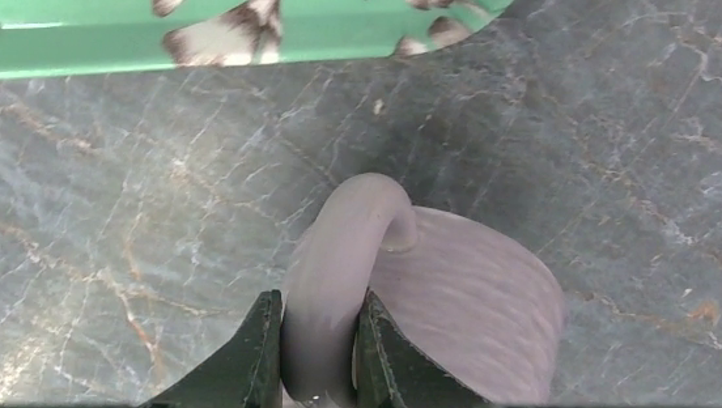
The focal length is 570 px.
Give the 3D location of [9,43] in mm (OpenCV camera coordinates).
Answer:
(-110, -50, 173)

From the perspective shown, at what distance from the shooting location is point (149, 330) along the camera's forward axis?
243mm

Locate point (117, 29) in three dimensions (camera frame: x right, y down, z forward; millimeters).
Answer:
(-78, -56, 180)

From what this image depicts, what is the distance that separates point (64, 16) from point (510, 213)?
184mm

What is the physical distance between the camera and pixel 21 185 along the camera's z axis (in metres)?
0.203

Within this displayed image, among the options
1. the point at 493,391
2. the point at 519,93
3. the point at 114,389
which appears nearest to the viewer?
the point at 493,391

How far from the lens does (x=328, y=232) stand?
0.130m

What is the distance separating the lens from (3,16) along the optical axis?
0.572ft

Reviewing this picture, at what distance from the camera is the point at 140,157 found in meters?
0.207

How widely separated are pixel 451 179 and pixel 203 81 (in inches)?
4.11

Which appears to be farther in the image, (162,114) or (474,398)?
(162,114)

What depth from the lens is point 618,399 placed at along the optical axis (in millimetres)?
319

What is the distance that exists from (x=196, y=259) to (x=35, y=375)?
0.098 m

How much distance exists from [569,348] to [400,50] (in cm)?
18.9

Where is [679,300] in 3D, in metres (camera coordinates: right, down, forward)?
(0.160, 0.049, 0.290)

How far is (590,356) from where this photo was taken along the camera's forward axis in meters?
0.298

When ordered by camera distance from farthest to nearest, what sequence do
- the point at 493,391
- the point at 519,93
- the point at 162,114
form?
the point at 519,93 > the point at 162,114 > the point at 493,391

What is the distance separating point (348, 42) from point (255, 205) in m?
0.076

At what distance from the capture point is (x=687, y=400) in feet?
1.084

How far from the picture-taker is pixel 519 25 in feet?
0.689

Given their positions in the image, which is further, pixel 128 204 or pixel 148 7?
pixel 128 204

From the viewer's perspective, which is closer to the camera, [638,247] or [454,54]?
[454,54]

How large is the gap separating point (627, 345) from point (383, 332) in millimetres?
238
